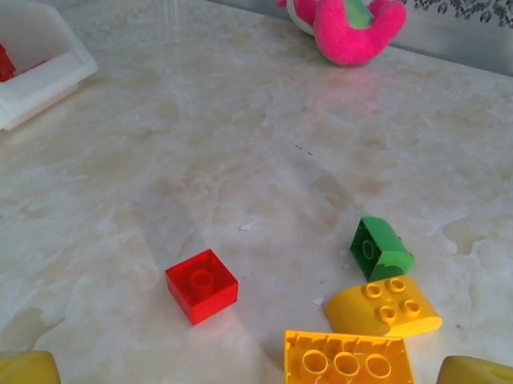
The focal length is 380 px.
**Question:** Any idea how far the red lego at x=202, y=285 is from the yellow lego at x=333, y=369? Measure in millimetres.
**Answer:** Close to 84 millimetres.

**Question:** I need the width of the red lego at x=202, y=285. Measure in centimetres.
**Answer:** Maybe 3.5 centimetres.

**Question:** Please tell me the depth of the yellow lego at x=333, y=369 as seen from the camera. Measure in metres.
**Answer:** 0.189 metres, roughly.

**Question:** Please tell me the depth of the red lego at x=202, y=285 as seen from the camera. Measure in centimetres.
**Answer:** Roughly 22.1 centimetres from the viewpoint.

